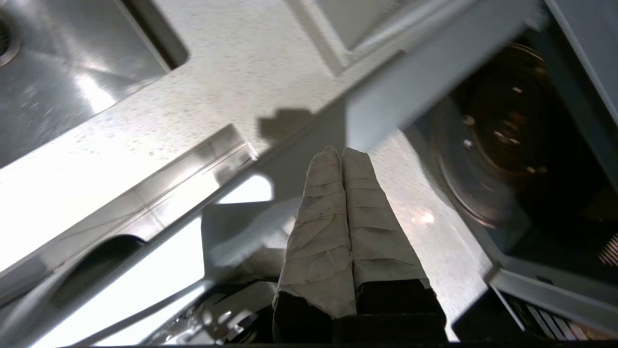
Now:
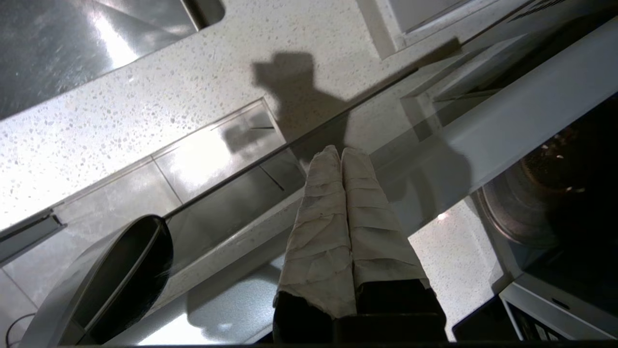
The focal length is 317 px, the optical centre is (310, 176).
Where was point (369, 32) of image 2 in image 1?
[320, 55]
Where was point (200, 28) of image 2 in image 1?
[169, 71]
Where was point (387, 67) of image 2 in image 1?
[342, 83]
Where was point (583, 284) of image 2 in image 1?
[561, 257]
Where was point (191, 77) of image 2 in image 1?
[164, 113]
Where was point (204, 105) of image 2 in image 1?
[178, 136]
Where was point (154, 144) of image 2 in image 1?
[135, 179]
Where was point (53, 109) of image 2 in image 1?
[41, 156]
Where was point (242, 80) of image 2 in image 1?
[210, 111]
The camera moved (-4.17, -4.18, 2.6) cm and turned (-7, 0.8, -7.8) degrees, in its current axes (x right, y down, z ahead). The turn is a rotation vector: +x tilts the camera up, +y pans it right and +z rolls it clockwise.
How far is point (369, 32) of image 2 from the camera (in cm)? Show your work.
In image 1: (320, 55)
Lens distortion: small
Corrected for the turn = (320, 55) rotated by (7, -0.8, 7.8) degrees = (336, 11)
Parallax in x = 336 - 369 = -33 px
Pixels from centre = 336 - 310 = 26 px
Depth = (focal length * move right - pixels from centre * move ahead) / parallax = (317 * (-4.17) - 26 * 2.6) / (-33) = (-1321.89 - 67.6) / (-33) = -1389.49 / (-33) = 42.1 cm
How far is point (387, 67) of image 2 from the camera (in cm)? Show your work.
In image 1: (342, 83)
Lens distortion: small
Corrected for the turn = (342, 83) rotated by (7, -0.8, 7.8) degrees = (354, 45)
Parallax in x = 354 - 387 = -33 px
Pixels from centre = 354 - 310 = 44 px
Depth = (focal length * move right - pixels from centre * move ahead) / parallax = (317 * (-4.17) - 44 * 2.6) / (-33) = (-1321.89 - 114.4) / (-33) = -1436.29 / (-33) = 43.5 cm
